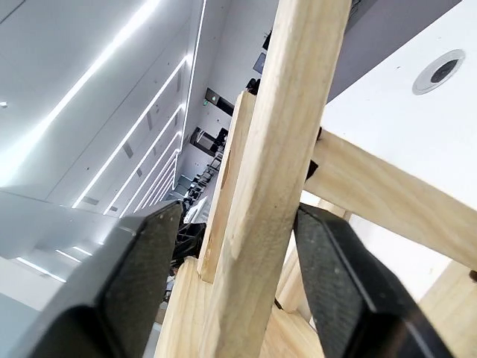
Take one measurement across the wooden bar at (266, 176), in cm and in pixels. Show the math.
Actual size: about 2.5 cm
Edges: (240, 170), (302, 185)
Size in the image = sqrt((302 - 240)^2 + (185 - 170)^2) = 64 px
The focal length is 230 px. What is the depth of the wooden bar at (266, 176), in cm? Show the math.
Depth = focal length * actual size / size in the image = 230 * 2.5 / 64 = 9.0 cm
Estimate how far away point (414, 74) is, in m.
0.30
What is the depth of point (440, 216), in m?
0.12
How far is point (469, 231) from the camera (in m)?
0.12
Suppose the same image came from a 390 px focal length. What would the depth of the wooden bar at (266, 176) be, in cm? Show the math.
Depth = focal length * actual size / size in the image = 390 * 2.5 / 64 = 15.2 cm
